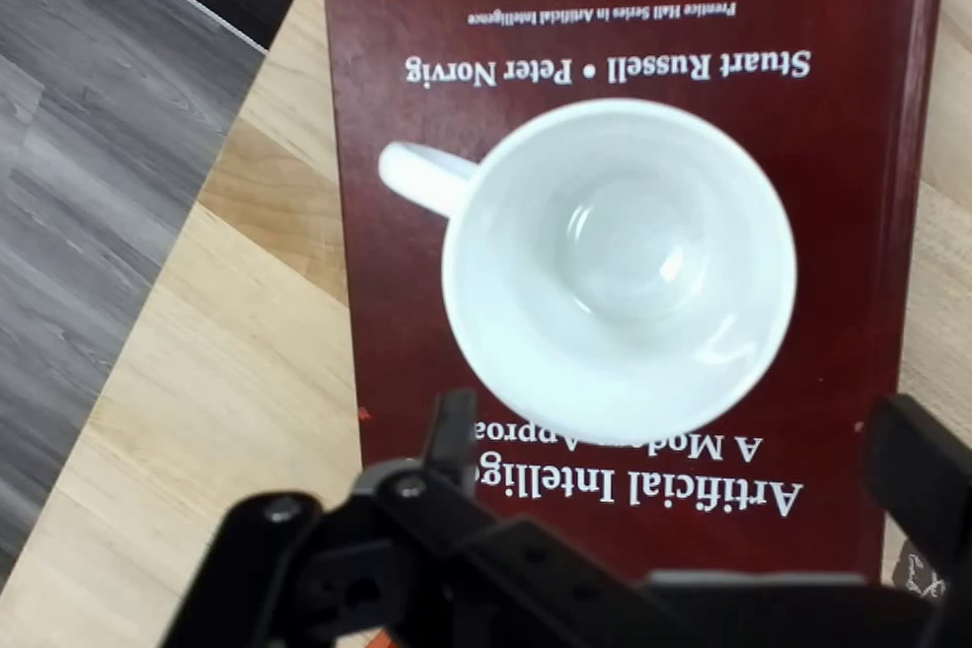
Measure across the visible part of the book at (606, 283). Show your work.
Actual span ≈ 19.4 cm
Endpoints: (348, 283), (906, 283)
Apparent span = 906 - 348 = 558 px
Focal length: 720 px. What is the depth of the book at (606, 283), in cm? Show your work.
Depth = focal length * actual span / apparent span = 720 * 19.4 / 558 = 25.0 cm
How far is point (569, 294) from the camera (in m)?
0.25
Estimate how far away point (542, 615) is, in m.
0.08
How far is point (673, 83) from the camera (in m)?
0.23
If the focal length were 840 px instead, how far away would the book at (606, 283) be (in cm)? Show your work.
Depth = focal length * actual span / apparent span = 840 * 19.4 / 558 = 29.2 cm
